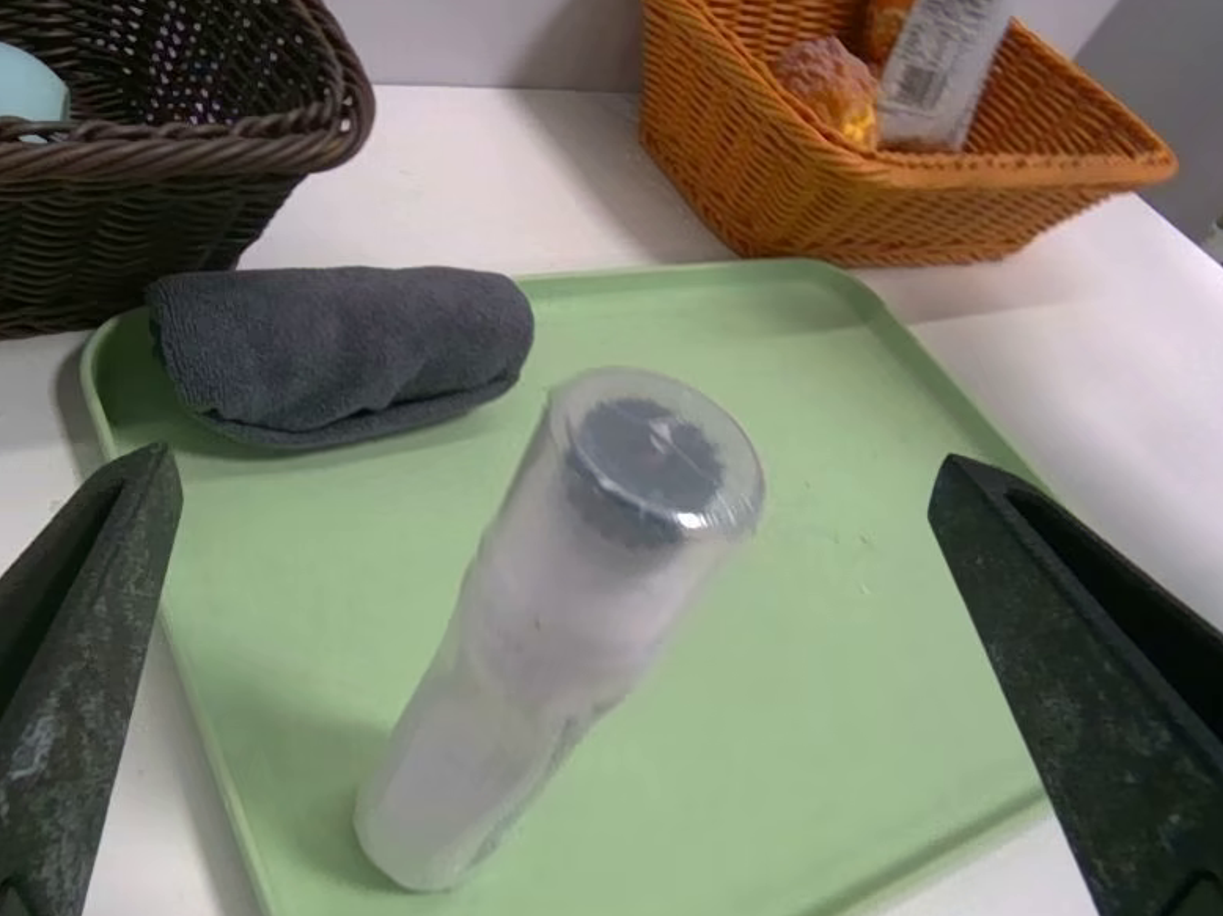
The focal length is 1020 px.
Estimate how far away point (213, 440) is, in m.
0.334
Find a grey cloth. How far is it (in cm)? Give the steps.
Position in the image: (318, 359)
Endpoints: (338, 269), (344, 442)
Apparent size = √((344 - 338)² + (442 - 269)²) = 173 px
Actual size ≈ 5.6 cm
Distance = focal length × actual size / apparent size = 1020 × 5.6 / 173 = 33.0 cm
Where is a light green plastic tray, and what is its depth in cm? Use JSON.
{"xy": [807, 759], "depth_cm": 32.5}
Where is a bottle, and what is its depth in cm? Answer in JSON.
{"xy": [632, 503], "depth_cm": 15.6}
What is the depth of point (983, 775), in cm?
34.3
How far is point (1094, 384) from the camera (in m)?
0.548
